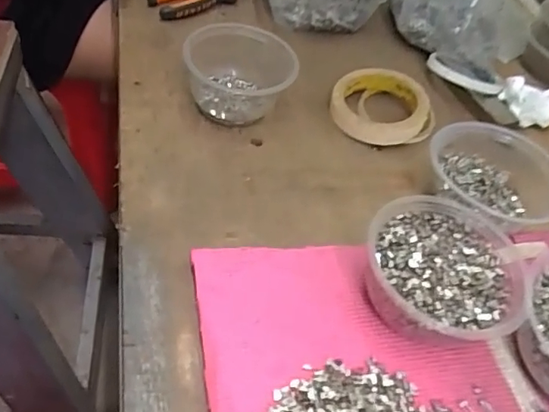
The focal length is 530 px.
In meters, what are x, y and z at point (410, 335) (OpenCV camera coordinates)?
(0.101, 0.098, 0.436)

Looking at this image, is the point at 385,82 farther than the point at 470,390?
Yes

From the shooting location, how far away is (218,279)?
0.431m

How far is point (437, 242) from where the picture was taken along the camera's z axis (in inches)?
16.93

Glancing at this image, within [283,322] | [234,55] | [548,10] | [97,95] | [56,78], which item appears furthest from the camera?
[97,95]

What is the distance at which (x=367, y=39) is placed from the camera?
0.698m

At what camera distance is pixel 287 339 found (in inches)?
16.13

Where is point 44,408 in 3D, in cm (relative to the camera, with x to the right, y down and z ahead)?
(-34.5, 30.4, 78.1)

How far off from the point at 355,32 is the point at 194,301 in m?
0.436

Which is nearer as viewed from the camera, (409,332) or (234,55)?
(409,332)

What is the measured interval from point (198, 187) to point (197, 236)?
54 millimetres

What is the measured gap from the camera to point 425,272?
16.21 inches

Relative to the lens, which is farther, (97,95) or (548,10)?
(97,95)

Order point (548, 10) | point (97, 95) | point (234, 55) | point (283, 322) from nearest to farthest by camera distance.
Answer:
point (283, 322) < point (234, 55) < point (548, 10) < point (97, 95)

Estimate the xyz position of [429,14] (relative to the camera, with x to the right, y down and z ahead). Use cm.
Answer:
(18.9, -23.8, 68.0)

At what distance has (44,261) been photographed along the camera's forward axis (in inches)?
45.17

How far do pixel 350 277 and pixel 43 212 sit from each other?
73.8 centimetres

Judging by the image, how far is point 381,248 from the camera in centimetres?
42.1

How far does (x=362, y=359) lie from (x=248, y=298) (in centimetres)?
9.4

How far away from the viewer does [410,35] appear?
68.1 cm

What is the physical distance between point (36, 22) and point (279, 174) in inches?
25.17

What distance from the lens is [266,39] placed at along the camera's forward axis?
1.849ft

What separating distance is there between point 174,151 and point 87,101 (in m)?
0.648
